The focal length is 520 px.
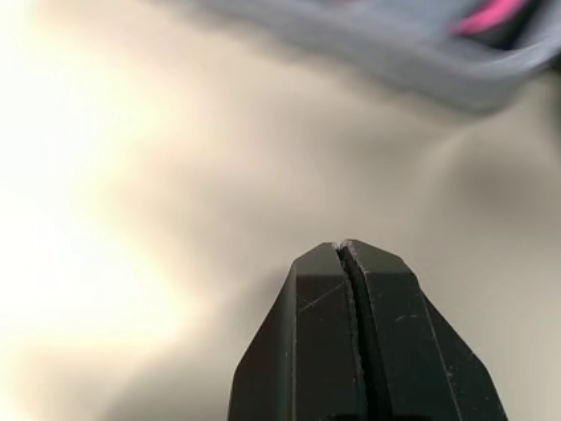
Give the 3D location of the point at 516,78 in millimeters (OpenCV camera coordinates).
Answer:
(53, -30, 115)

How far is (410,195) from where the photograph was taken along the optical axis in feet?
0.382

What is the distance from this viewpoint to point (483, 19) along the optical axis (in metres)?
0.122

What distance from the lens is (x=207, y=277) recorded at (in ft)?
0.372

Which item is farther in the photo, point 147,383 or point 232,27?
point 232,27

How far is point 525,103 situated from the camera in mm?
115

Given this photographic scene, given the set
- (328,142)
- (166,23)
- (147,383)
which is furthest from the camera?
(166,23)

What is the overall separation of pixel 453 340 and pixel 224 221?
0.065 meters

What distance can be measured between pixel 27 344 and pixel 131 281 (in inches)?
1.00

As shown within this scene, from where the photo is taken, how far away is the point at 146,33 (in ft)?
0.489

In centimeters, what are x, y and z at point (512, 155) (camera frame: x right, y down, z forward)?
(5.1, -1.2, 11.4)

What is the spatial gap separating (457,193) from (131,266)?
0.244 ft

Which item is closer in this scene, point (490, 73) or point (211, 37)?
point (490, 73)

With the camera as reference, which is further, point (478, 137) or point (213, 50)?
point (213, 50)

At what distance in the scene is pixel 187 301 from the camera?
11.2 cm

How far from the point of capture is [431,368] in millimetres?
61

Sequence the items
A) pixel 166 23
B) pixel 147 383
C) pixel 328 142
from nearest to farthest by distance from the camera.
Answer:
pixel 147 383
pixel 328 142
pixel 166 23

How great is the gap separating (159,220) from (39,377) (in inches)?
1.63

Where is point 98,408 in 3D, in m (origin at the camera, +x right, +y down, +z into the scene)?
(-0.036, 0.039, 0.103)

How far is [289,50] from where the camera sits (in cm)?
13.7

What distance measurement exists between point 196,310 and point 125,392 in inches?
0.84

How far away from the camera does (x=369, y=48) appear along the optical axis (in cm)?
12.4

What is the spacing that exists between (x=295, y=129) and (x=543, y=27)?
0.063 meters
